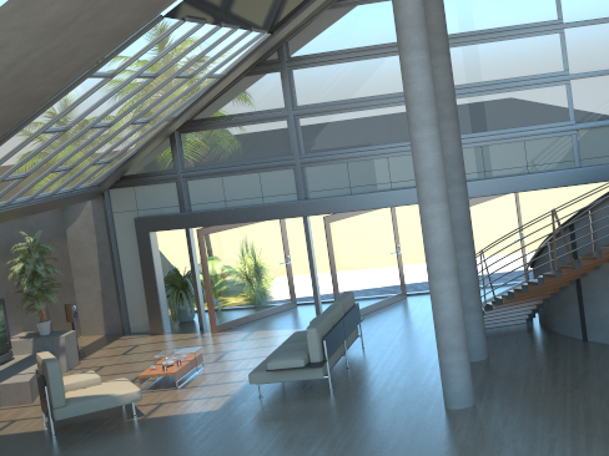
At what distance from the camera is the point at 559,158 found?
1906cm

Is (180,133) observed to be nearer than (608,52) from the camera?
No

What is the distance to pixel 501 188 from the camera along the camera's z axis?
19028 millimetres

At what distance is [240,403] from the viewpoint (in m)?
15.4

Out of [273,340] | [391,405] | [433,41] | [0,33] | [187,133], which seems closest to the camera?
[0,33]

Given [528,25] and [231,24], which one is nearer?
[231,24]

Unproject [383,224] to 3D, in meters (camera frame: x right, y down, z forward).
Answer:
(1.52, -0.06, 21.12)

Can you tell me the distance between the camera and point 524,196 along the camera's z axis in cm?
3806

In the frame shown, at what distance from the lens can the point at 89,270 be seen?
22.4 meters

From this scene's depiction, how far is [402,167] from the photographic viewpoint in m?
19.7

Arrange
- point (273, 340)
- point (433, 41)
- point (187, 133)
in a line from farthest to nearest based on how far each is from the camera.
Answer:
point (187, 133) → point (273, 340) → point (433, 41)

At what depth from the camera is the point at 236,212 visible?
20.5 meters

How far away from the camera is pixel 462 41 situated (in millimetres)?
19076

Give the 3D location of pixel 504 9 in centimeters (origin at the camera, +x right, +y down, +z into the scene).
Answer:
(348, -381, 1890)

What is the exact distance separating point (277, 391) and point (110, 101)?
15.6ft

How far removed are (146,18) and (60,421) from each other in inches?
235

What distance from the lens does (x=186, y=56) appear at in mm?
16359

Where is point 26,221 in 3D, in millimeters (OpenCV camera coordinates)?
(-5092, -140, 20984)

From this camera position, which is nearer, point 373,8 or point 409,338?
point 409,338

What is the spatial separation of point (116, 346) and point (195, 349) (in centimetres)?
359

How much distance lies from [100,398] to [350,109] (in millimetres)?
7229

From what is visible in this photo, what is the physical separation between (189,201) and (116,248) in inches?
76.4

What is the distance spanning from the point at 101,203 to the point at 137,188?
88 centimetres
